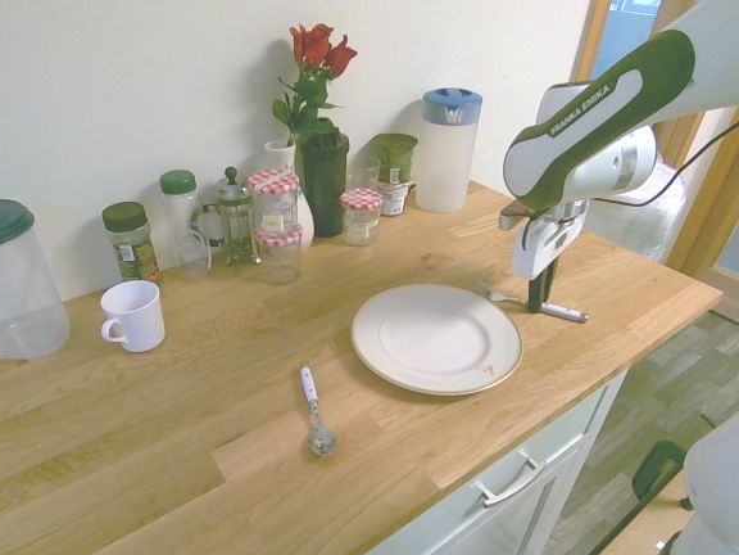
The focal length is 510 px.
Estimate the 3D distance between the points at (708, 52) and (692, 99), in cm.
3.8
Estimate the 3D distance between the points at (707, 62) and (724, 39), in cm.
1.8
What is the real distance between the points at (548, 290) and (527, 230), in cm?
18.2
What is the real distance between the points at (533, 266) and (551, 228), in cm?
6.2
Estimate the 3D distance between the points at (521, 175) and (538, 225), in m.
0.14
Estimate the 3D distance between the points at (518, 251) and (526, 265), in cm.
2.3
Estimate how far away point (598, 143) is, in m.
0.51
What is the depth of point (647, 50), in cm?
45.0
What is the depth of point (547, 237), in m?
0.73
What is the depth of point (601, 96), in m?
0.50
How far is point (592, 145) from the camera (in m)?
0.52
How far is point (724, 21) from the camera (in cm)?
40.8
